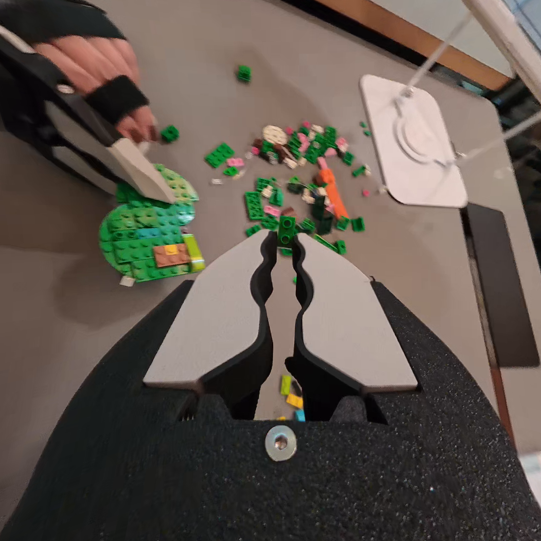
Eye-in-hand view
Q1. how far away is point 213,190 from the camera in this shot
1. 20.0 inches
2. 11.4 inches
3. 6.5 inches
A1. 2

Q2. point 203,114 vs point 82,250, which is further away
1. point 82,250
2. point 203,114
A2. 2

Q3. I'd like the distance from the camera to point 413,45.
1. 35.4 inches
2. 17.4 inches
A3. 2

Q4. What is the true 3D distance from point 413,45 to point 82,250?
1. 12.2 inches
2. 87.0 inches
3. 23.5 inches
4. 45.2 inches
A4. 3

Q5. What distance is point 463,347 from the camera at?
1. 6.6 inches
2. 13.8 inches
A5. 2

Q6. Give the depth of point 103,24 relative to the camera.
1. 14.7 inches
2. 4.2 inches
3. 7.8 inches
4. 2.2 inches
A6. 3

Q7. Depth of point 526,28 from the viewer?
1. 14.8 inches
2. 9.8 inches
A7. 2

